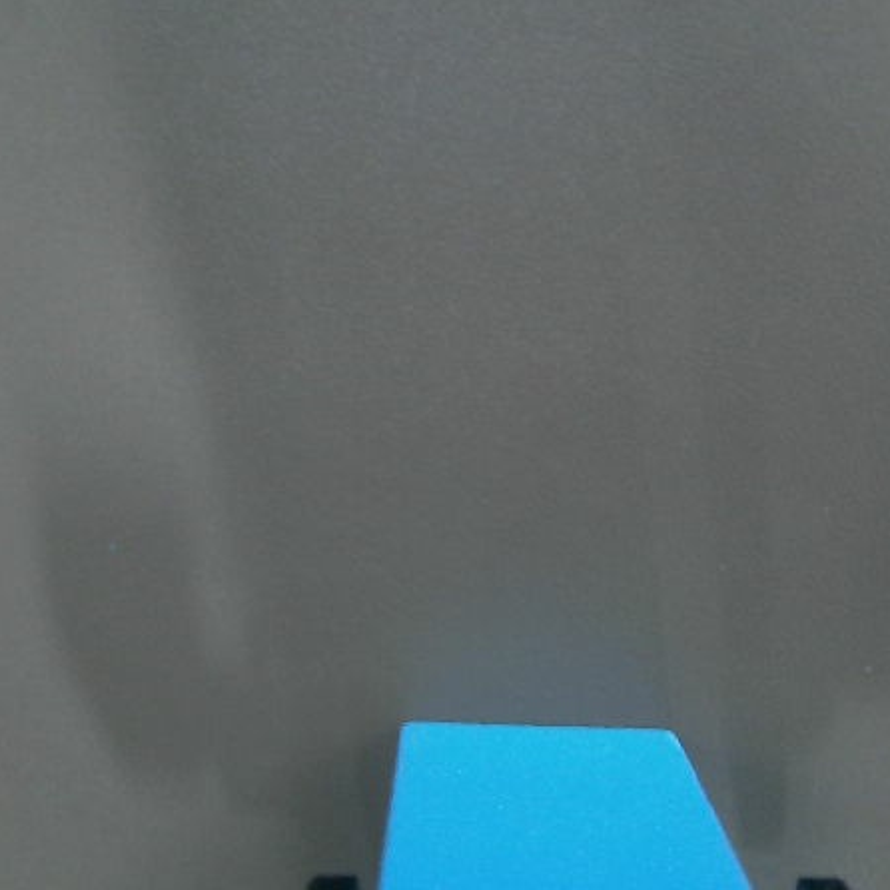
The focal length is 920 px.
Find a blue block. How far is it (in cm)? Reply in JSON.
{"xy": [499, 809], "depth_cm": 13.4}
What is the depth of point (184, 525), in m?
0.158
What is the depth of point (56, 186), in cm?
15.0
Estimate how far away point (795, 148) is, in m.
0.154
